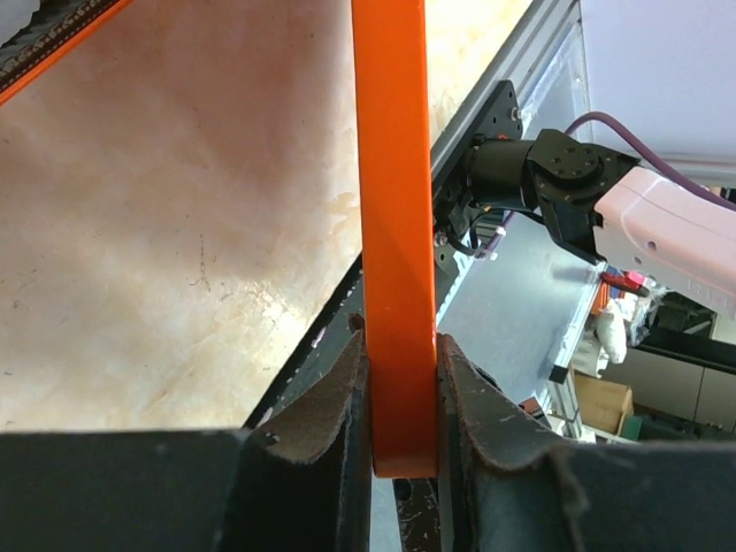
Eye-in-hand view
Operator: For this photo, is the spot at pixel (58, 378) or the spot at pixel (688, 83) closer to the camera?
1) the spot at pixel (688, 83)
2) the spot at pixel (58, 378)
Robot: 2
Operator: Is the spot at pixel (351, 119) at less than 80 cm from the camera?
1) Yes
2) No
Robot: 1
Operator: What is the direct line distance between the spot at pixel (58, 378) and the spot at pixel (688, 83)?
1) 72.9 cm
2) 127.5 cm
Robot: 1
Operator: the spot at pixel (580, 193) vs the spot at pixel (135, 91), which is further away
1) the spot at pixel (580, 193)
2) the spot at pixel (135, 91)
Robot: 1
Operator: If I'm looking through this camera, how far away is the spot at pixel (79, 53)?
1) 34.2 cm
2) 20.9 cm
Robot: 2
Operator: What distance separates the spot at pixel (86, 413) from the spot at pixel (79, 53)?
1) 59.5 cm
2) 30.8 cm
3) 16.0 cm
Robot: 3
